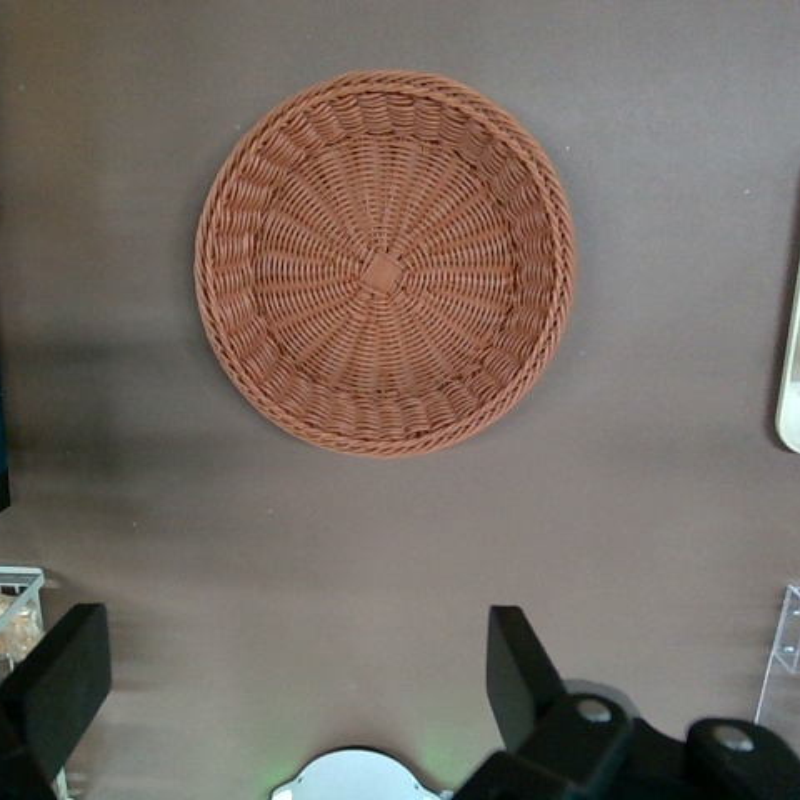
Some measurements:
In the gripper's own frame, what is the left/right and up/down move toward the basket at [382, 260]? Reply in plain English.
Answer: That's 4.0 cm right and 11.1 cm up.
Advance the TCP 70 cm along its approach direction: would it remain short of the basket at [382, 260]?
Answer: No.
